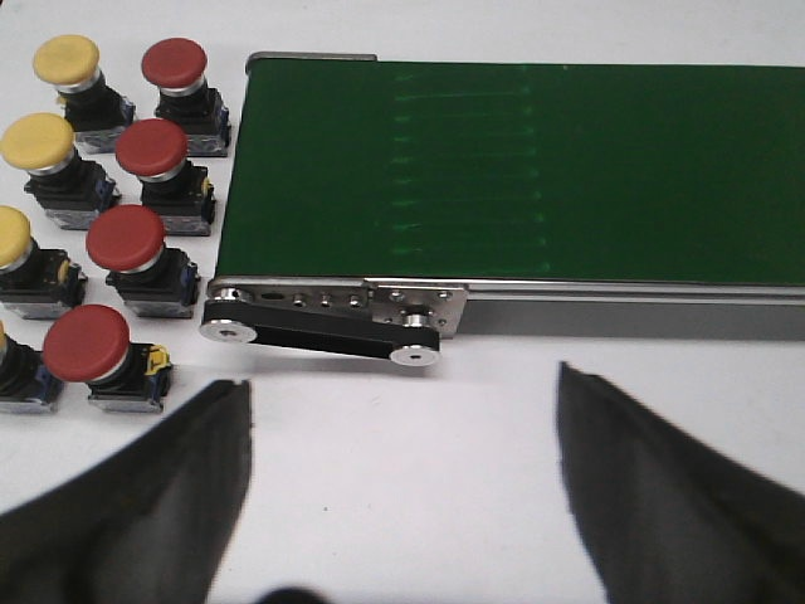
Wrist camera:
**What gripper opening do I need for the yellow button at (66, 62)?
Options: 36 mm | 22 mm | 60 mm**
36 mm

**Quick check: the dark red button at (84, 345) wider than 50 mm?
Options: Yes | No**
No

